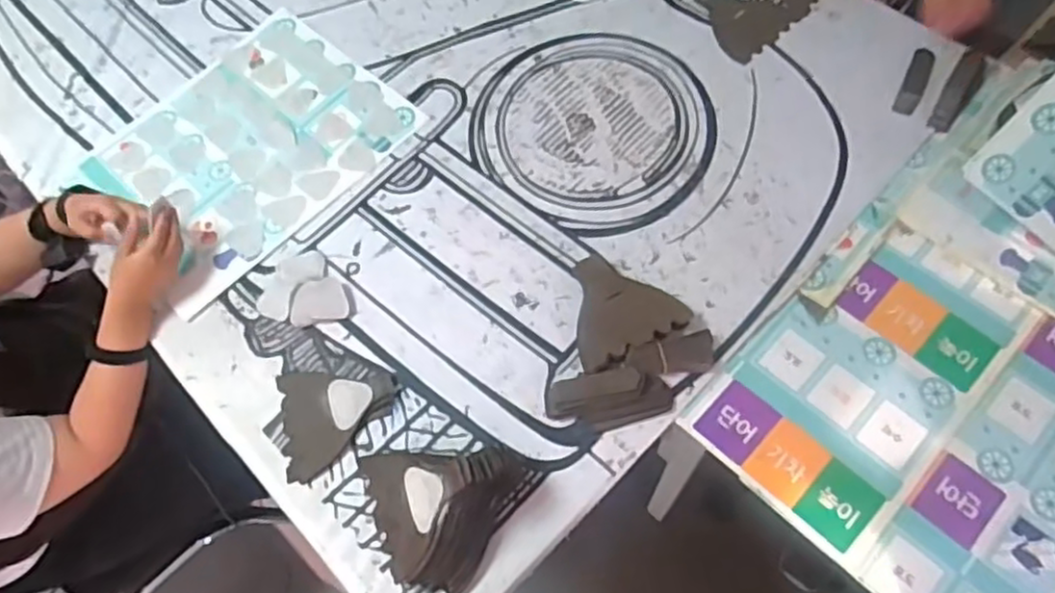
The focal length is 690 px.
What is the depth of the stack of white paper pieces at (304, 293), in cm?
98.0
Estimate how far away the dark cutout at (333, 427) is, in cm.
88.8
